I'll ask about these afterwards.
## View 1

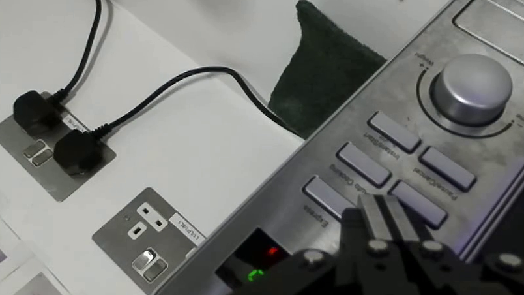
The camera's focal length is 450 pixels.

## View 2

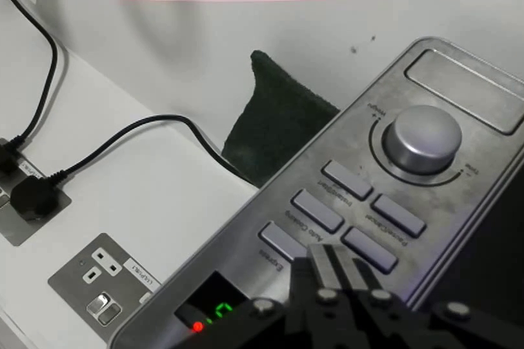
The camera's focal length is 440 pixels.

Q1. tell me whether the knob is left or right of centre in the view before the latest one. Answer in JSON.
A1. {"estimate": "right"}

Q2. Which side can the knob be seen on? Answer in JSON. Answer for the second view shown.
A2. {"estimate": "right"}

